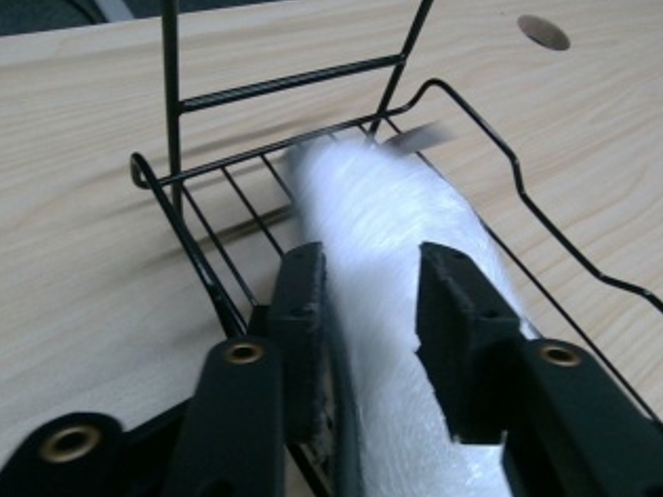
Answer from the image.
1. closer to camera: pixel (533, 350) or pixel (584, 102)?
pixel (533, 350)
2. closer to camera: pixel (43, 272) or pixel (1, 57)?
pixel (43, 272)
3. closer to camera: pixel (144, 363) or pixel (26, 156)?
pixel (144, 363)
